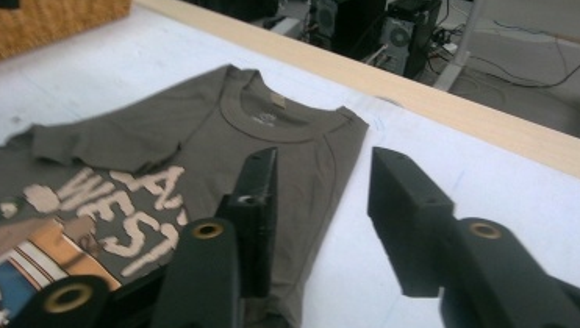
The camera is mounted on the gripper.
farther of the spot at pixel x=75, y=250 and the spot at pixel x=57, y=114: The spot at pixel x=57, y=114.
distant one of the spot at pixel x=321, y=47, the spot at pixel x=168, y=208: The spot at pixel x=321, y=47.
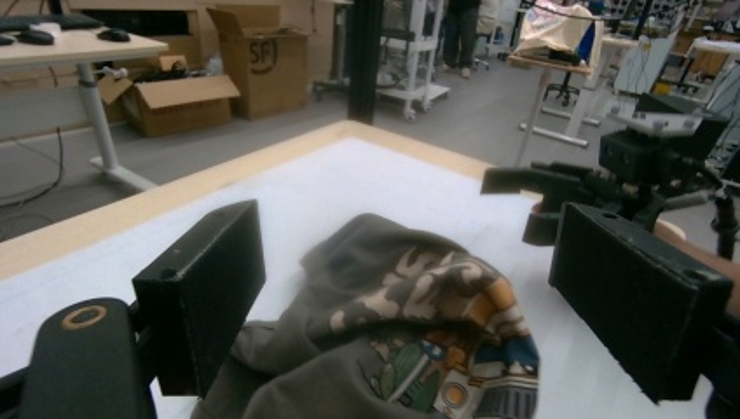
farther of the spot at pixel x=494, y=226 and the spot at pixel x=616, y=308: The spot at pixel x=494, y=226.
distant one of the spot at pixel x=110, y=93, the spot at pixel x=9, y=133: The spot at pixel x=110, y=93.
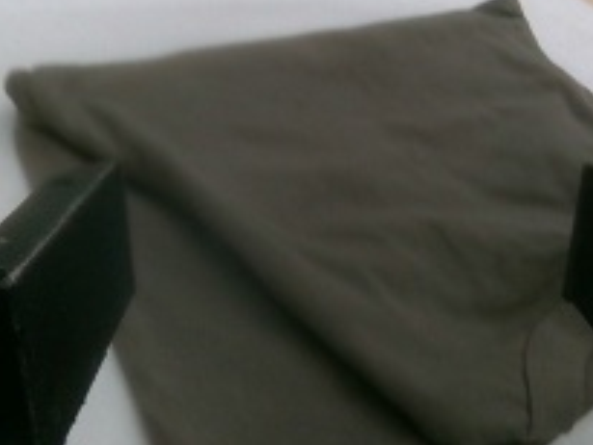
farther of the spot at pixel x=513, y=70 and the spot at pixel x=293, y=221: The spot at pixel x=513, y=70.
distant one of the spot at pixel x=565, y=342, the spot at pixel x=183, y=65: The spot at pixel x=183, y=65.
